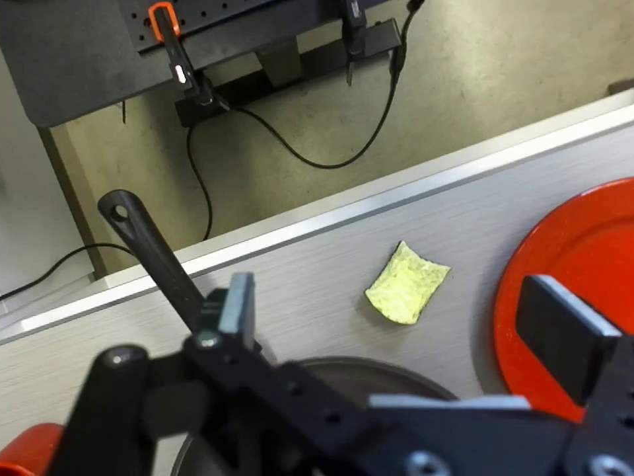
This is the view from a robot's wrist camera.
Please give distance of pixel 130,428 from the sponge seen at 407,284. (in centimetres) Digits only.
37.9
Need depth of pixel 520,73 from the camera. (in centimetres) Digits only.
138.6
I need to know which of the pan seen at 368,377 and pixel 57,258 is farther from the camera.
pixel 57,258
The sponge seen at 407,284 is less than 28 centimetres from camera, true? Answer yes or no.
No.
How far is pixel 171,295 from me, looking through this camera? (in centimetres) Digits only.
38.7
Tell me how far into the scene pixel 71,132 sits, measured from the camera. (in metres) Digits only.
1.411
